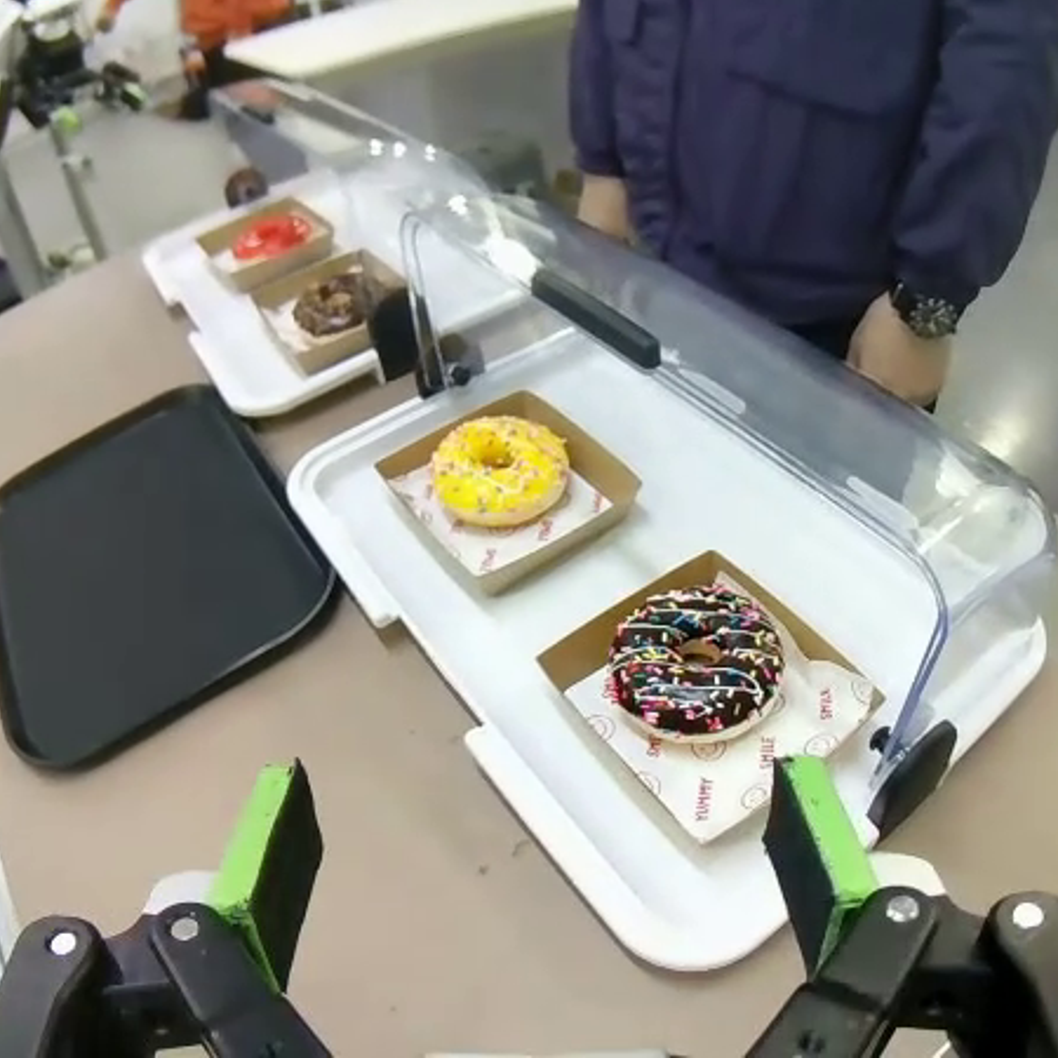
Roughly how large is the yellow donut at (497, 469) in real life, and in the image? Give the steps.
True span ≈ 9.1 cm
Edge pixels: (431, 471), (567, 471)
Span in pixels = 567 − 431 = 136 px
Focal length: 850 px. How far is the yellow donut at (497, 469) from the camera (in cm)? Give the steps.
Depth = focal length × true span / span in pixels = 850 × 9.1 / 136 = 56.9 cm
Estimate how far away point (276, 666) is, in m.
0.500
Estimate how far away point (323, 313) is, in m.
0.738
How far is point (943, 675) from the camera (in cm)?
33.5
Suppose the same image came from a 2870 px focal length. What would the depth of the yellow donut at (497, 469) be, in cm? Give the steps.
Depth = focal length × true span / span in pixels = 2870 × 9.1 / 136 = 192.0 cm
